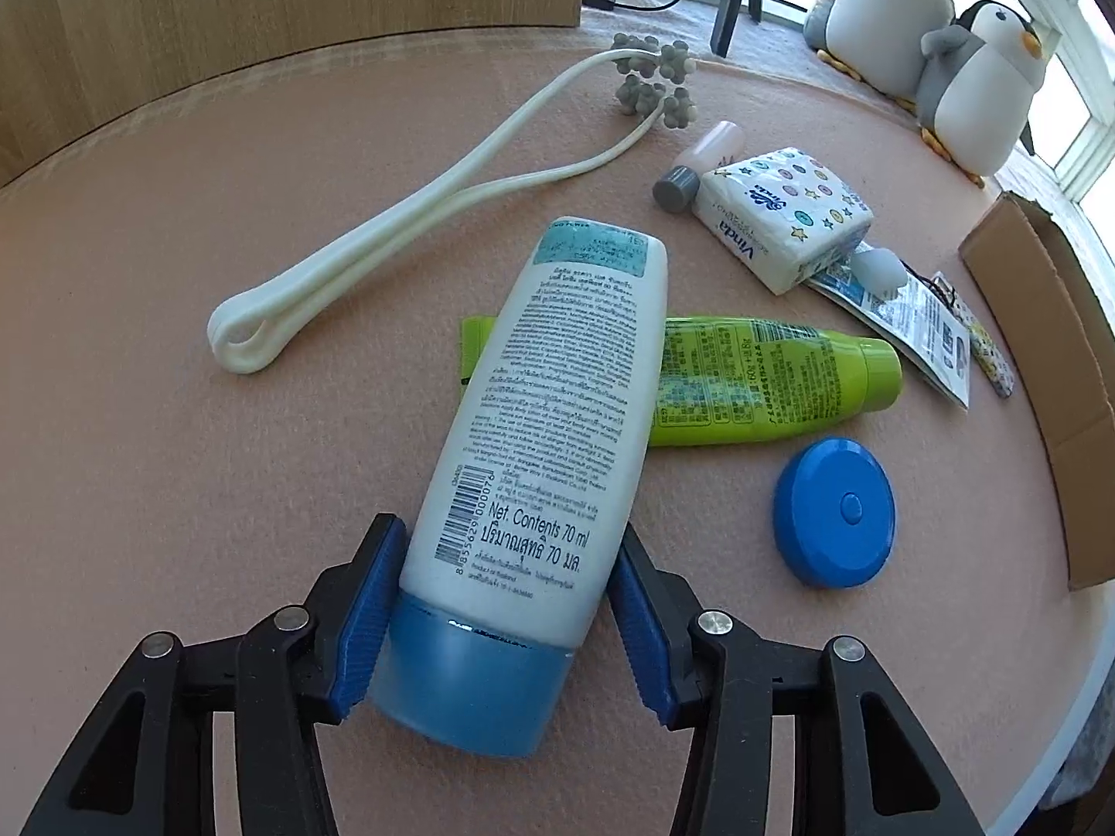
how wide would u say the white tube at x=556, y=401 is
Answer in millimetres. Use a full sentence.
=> The breadth of the white tube at x=556, y=401 is about 45 mm.
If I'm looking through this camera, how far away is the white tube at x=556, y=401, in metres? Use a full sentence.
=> In camera coordinates, the white tube at x=556, y=401 has a depth of 0.106 m.
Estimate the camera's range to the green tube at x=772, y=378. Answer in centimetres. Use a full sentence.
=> Along the camera's viewing axis, the green tube at x=772, y=378 is 13.6 cm out.
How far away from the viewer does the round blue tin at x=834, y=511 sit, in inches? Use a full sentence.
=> From the viewpoint of this photo, the round blue tin at x=834, y=511 is 4.6 in away.
